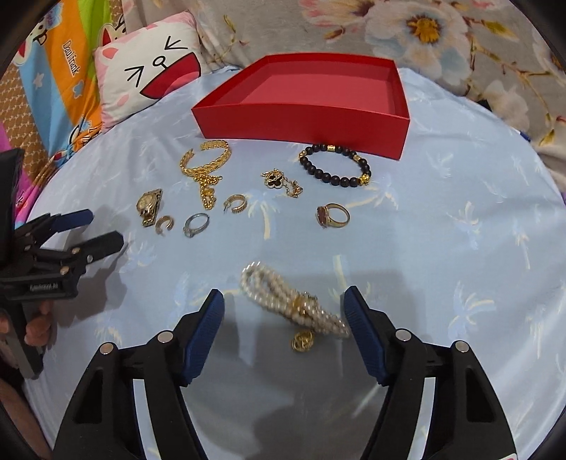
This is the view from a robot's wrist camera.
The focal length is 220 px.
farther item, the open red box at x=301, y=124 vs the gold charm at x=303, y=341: the open red box
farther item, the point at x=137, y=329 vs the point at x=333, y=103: the point at x=333, y=103
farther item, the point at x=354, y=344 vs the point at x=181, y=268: the point at x=181, y=268
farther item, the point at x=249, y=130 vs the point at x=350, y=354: the point at x=249, y=130
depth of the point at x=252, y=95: 313 millimetres
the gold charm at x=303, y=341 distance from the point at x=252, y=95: 367 millimetres
